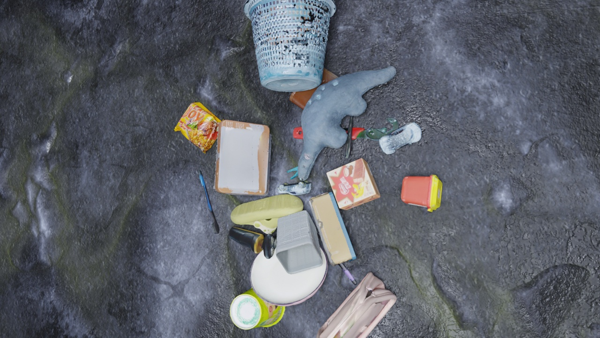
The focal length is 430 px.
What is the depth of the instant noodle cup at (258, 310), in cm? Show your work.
Edge pixels: (229, 309), (285, 309)
Real span ≈ 13.5 cm
Apparent span = 285 - 229 = 56 px
Depth = focal length · real span / apparent span = 430 · 13.5 / 56 = 103.7 cm
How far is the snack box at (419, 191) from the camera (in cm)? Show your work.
Edge pixels: (400, 193), (441, 193)
Real span ≈ 9.4 cm
Apparent span = 441 - 400 = 41 px
Depth = focal length · real span / apparent span = 430 · 9.4 / 41 = 98.6 cm
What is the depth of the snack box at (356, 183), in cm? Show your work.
Edge pixels: (344, 164), (360, 205)
Real span ≈ 10.4 cm
Apparent span = √((360 - 344)² + (205 - 164)²) = 44 px
Depth = focal length · real span / apparent span = 430 · 10.4 / 44 = 101.6 cm
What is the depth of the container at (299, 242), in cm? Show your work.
Edge pixels: (288, 215), (304, 270)
Real span ≈ 13.6 cm
Apparent span = √((304 - 288)² + (270 - 215)²) = 57 px
Depth = focal length · real span / apparent span = 430 · 13.6 / 57 = 102.6 cm
